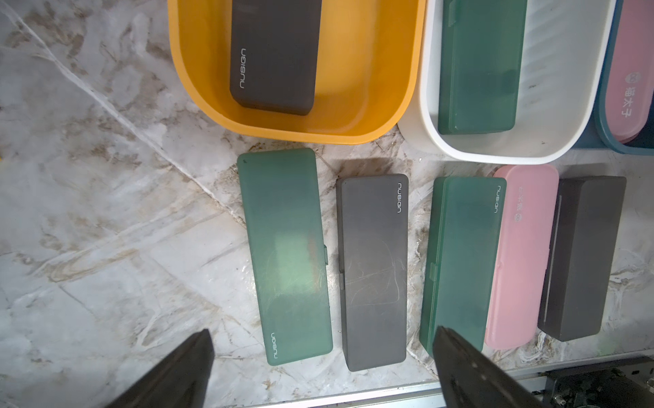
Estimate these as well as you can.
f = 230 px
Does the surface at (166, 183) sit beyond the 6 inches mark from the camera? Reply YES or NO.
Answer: YES.
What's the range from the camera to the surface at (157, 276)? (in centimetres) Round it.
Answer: The range from the camera to the surface at (157, 276) is 22 centimetres.
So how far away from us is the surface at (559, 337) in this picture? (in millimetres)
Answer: From the viewpoint of this photo, the surface at (559, 337) is 292 millimetres away.
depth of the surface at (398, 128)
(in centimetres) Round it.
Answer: The depth of the surface at (398, 128) is 23 centimetres.
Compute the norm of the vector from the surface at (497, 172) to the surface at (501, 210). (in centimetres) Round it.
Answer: The 3D distance between the surface at (497, 172) and the surface at (501, 210) comes to 4 centimetres.
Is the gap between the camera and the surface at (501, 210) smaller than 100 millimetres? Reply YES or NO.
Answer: NO.
